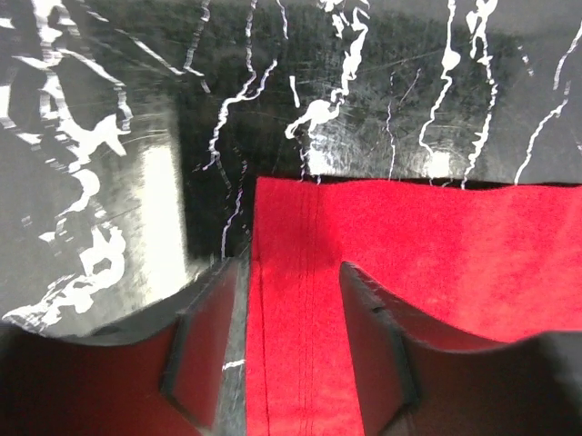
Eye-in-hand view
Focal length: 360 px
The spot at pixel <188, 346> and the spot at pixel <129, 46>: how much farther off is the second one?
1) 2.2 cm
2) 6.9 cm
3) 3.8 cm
3) 3.8 cm
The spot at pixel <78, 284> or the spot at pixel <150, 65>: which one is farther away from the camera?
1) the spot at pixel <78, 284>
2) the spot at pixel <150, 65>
1) the spot at pixel <78, 284>
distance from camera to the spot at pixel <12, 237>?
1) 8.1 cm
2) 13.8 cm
2) 13.8 cm
